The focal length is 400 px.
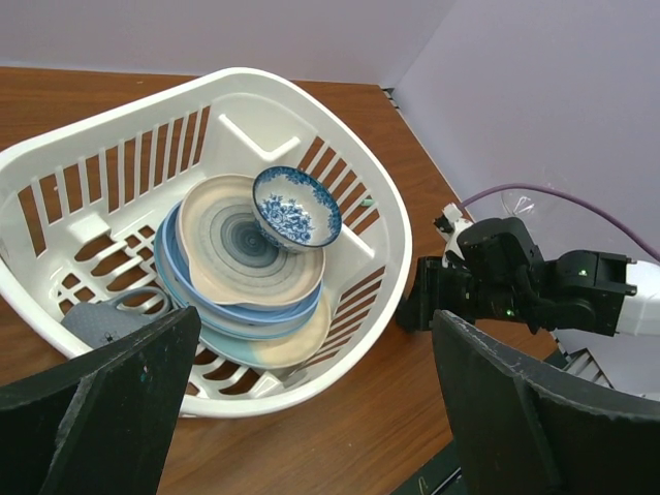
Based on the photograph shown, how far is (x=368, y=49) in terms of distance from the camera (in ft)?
2.805

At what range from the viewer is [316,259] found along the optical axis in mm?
520

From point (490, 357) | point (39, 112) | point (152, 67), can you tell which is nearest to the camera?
point (490, 357)

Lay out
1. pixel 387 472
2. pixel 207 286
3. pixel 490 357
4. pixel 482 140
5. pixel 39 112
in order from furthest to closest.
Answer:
1. pixel 482 140
2. pixel 39 112
3. pixel 387 472
4. pixel 207 286
5. pixel 490 357

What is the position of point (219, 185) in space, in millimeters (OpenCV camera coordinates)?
(-137, -77, 502)

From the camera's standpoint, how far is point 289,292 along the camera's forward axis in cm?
47.6

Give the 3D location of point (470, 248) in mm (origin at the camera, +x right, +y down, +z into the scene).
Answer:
(153, 1, 435)

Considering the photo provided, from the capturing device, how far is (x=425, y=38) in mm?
916

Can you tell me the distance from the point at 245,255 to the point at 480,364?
0.399 metres

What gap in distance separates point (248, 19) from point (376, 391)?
61.2 centimetres

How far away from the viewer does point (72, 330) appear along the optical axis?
36.5 centimetres

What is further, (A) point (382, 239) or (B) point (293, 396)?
(A) point (382, 239)

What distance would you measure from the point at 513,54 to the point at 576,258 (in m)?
0.566

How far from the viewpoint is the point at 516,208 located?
691mm

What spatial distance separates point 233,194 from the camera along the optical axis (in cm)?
51.1

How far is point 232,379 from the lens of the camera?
414 millimetres

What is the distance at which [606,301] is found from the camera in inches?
14.72

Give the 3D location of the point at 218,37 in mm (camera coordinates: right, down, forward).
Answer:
(-184, -345, 664)

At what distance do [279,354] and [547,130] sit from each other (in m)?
0.666

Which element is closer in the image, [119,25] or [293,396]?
[293,396]

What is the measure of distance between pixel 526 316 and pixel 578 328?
5.1 cm

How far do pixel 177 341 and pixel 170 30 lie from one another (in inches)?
25.00
